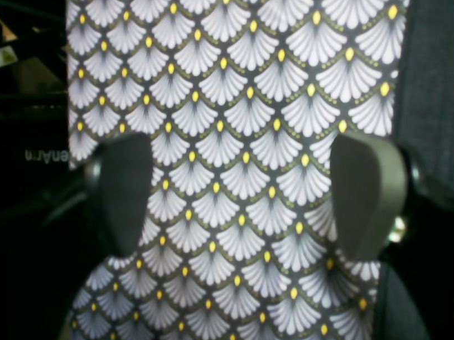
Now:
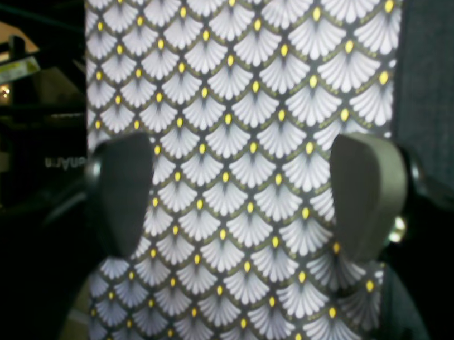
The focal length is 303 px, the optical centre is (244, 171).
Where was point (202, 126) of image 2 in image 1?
[192, 132]
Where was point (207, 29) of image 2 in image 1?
[199, 28]
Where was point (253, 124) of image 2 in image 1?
[246, 132]
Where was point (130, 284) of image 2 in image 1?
[114, 296]
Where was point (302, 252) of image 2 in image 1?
[295, 268]
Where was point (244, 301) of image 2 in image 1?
[234, 316]
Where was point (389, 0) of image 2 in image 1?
[393, 7]
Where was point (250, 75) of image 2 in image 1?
[244, 80]
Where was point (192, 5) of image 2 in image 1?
[183, 1]
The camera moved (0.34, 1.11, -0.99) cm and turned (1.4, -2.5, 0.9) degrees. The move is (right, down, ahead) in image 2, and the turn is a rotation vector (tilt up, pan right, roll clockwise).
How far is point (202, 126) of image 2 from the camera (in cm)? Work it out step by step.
Match in image 1: (192, 132)
Lens distortion: small
Corrected for the turn = (192, 132) rotated by (-1.4, 2.5, -0.9) degrees = (205, 140)
Disparity in y = 140 − 126 = 14 px
Pixels from centre = 140 − 171 = -31 px
Depth = (focal length × move down − pixels from centre × move ahead) / disparity = (303 × 1.11 − (-31) × (-0.99)) / 14 = (336.33 − 30.69) / 14 = 305.64 / 14 = 21.8 cm
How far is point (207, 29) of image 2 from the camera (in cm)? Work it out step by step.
Match in image 1: (199, 28)
Lens distortion: small
Corrected for the turn = (199, 28) rotated by (-1.4, 2.5, -0.9) degrees = (211, 38)
Disparity in y = 38 − 29 = 9 px, too small to triangulate
Depth ≈ 21.2 cm
